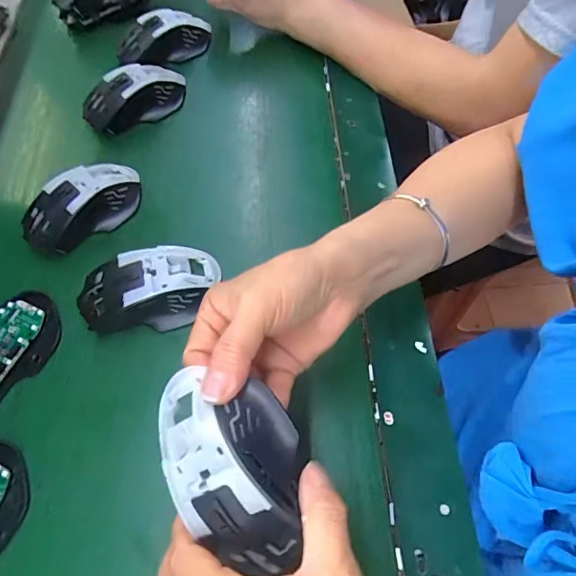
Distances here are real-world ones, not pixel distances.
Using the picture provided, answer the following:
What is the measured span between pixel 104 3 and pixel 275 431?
0.601 meters

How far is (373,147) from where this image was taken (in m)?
0.456

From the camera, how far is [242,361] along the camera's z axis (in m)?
0.233

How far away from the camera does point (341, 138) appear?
47.1cm

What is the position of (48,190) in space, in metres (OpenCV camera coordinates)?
(-0.221, -0.090, 0.423)

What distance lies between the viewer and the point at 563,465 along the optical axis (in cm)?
22.9

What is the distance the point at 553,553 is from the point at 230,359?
20.1 centimetres

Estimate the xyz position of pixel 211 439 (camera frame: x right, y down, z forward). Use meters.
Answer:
(-0.038, 0.074, 0.224)

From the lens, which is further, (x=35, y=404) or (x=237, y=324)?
(x=35, y=404)

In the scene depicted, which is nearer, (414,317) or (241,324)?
(241,324)

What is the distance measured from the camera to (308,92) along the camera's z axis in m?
0.554

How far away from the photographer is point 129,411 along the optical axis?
0.349 metres

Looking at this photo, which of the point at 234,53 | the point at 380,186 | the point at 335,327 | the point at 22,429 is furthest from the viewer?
the point at 234,53

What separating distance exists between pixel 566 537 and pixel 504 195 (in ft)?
0.744

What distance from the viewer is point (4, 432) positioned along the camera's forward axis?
1.130ft

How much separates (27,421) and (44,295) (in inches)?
4.28

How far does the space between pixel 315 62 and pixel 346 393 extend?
0.401 meters

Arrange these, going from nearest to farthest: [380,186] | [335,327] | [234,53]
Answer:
1. [335,327]
2. [380,186]
3. [234,53]

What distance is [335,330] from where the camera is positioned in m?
0.278

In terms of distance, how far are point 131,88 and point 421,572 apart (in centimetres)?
49.7

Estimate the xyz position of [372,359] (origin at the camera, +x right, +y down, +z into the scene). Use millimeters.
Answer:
(66, 56, 359)

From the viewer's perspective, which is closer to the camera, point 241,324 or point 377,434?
point 241,324

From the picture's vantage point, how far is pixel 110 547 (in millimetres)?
305
